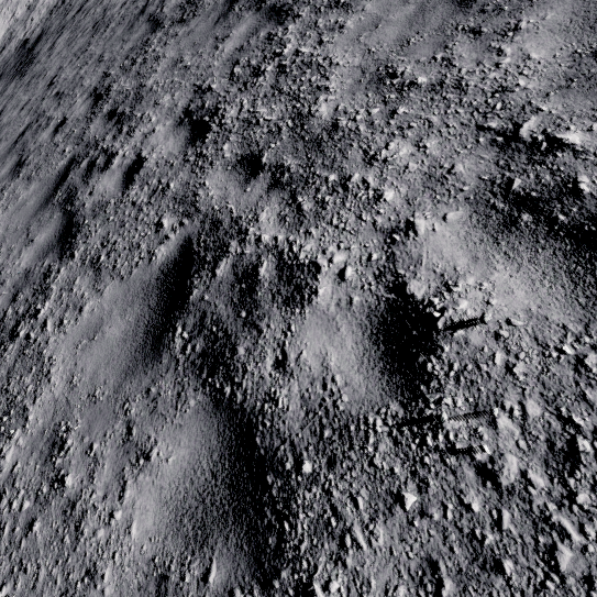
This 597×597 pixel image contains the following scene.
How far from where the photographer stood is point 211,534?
6.04ft

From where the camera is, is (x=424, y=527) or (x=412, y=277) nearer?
(x=424, y=527)

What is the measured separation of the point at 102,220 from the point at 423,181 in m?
3.63

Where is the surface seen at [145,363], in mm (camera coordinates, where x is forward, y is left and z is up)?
(2673, 1196, -508)

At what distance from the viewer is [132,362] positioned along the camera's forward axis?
2738 mm

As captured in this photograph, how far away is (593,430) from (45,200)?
6695 mm

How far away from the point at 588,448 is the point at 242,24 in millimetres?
6361

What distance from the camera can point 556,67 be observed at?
248 centimetres

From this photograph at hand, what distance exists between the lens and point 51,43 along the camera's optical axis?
1240cm

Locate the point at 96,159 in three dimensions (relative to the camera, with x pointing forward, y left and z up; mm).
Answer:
(5193, 3052, 2078)

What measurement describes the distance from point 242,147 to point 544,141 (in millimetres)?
2558

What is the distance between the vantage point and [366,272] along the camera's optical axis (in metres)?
2.28

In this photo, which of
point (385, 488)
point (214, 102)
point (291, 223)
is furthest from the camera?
point (214, 102)

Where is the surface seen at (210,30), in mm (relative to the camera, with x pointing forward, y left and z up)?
(5793, 1453, 4377)

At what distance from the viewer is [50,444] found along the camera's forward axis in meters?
2.66

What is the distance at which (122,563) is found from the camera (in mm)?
1954

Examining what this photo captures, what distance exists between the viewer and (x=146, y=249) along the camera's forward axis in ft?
11.3

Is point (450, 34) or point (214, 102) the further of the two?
point (214, 102)

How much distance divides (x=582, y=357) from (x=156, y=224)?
351cm

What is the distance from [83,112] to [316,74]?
17.9 ft

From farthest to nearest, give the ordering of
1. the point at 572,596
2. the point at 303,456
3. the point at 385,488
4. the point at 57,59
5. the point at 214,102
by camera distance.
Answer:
the point at 57,59
the point at 214,102
the point at 303,456
the point at 385,488
the point at 572,596

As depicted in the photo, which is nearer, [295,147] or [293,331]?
[293,331]

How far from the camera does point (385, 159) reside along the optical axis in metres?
2.71
